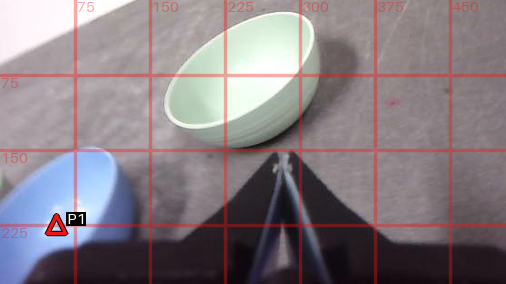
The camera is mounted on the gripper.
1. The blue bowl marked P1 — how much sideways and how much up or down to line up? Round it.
19 centimetres left, then 17 centimetres down
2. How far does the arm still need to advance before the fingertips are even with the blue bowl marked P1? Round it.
approx. 17 centimetres
